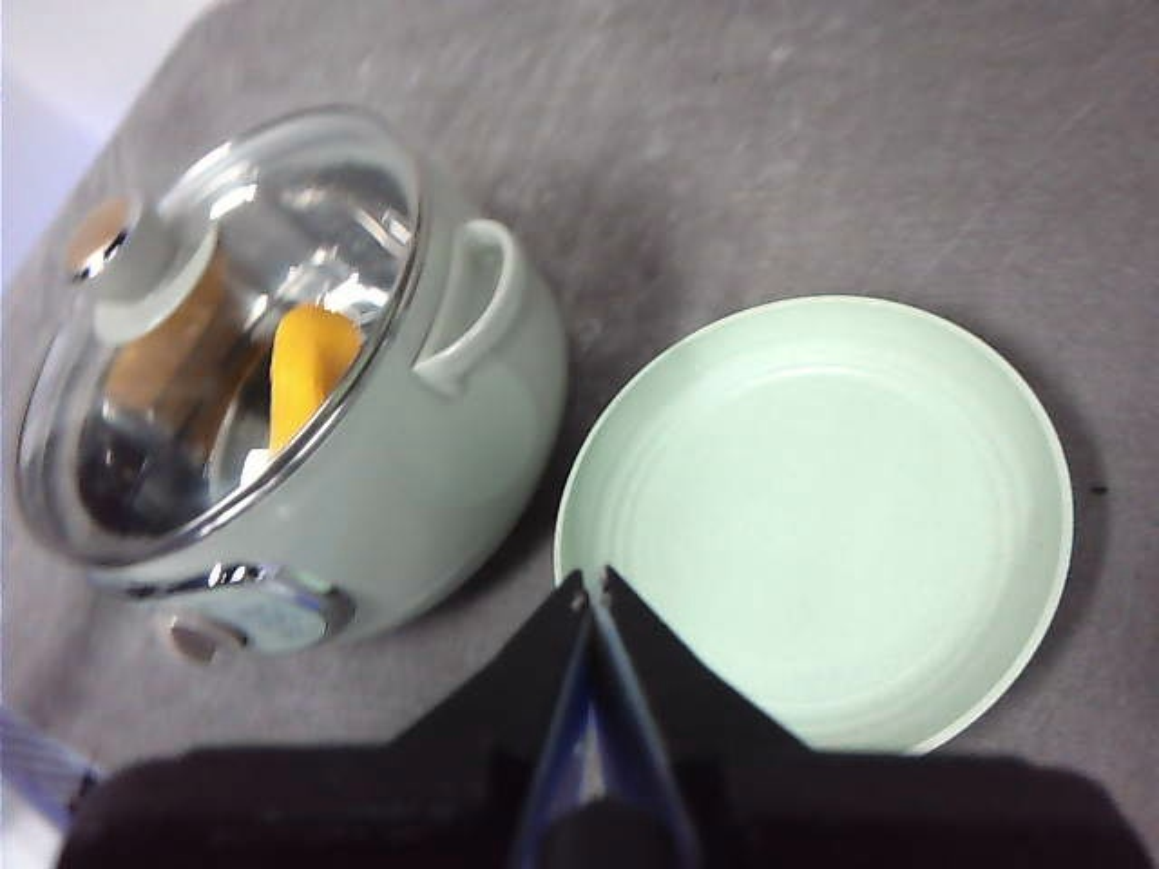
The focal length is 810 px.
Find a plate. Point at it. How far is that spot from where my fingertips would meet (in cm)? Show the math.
Where the fingertips would meet: pixel (593, 589), depth ≈ 13.4 cm
Plate: pixel (826, 484), depth ≈ 33.7 cm
Ahead = object depth - fingertip depth = 33.7 - 13.4 = 20.3 cm
Right of the fingertips ≈ 9.6 cm
Down from the fingertips ≈ -0.4 cm
Distance = √(ahead² + right² + down²) = √(20.3² + 9.6² + (-0.4)²) = 22.5 cm
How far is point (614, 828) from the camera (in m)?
0.07
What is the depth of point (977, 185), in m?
0.37
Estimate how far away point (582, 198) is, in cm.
49.8
